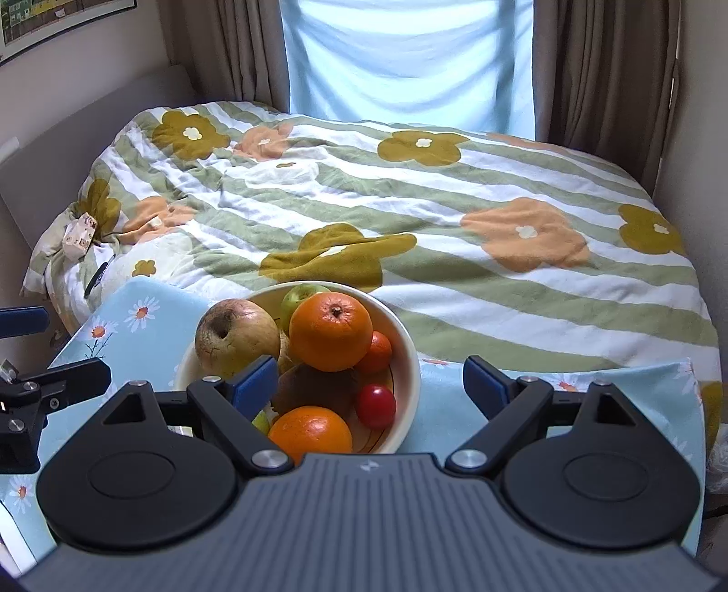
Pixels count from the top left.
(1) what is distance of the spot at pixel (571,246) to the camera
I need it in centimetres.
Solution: Close to 62.2 centimeters.
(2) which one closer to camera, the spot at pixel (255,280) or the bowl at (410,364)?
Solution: The bowl at (410,364) is closest.
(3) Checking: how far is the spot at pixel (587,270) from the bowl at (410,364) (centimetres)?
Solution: It comes to 53.1 centimeters.
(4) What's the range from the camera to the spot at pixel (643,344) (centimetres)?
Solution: Close to 41.9 centimeters.
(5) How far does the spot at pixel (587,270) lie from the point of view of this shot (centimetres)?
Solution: Somewhere near 57.5 centimeters.
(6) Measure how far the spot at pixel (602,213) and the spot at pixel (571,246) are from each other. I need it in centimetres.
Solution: Straight line: 22.5 centimeters.
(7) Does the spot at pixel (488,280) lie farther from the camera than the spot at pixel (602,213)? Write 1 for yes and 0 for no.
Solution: 0
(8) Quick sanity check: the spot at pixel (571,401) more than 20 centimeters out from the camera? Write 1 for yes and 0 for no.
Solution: 0
